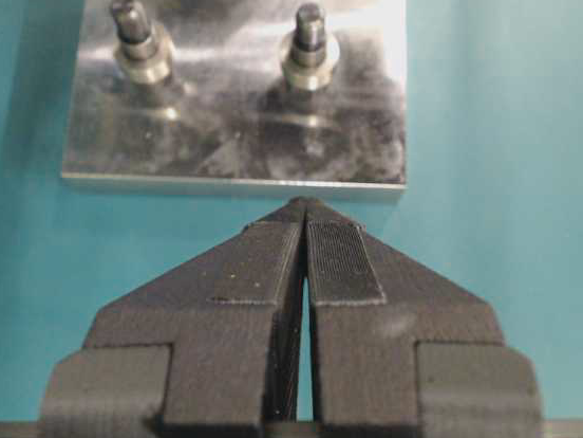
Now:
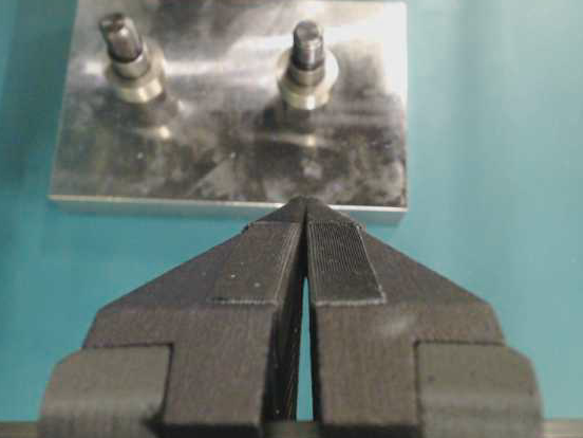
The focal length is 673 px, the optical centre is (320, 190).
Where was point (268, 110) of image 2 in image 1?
[272, 91]
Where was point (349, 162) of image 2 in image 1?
[350, 141]
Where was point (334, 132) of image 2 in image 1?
[335, 113]
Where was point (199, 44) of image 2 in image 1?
[205, 28]
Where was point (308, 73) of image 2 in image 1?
[311, 54]
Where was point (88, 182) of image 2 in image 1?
[98, 161]
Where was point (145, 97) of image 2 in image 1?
[153, 79]
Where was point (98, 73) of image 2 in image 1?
[107, 56]
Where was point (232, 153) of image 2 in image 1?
[238, 133]
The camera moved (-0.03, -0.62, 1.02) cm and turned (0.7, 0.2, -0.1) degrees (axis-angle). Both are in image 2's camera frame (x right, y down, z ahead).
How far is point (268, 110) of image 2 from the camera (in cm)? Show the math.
Match in image 1: (272, 91)
Lens distortion: small
With the camera's turn undone = (272, 91) rotated by (-0.7, -0.2, 0.1) degrees = (270, 99)
Disparity in y = 99 − 110 = -11 px
Pixels from centre = 99 − 190 = -91 px
Depth = (focal length × move down − pixels from centre × move ahead) ÷ disparity = (673 × (-0.62) − (-91) × 1.02) ÷ (-11) = (-417.26 − (-92.82)) ÷ (-11) = -324.44 ÷ (-11) = 29.5 cm
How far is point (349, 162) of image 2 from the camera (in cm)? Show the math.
Match in image 1: (350, 141)
Lens distortion: small
With the camera's turn undone = (350, 141) rotated by (-0.7, -0.2, 0.1) degrees = (348, 149)
Disparity in y = 149 − 162 = -13 px
Pixels from centre = 149 − 190 = -41 px
Depth = (focal length × move down − pixels from centre × move ahead) ÷ disparity = (673 × (-0.62) − (-41) × 1.02) ÷ (-13) = (-417.26 − (-41.82)) ÷ (-13) = -375.44 ÷ (-13) = 28.9 cm
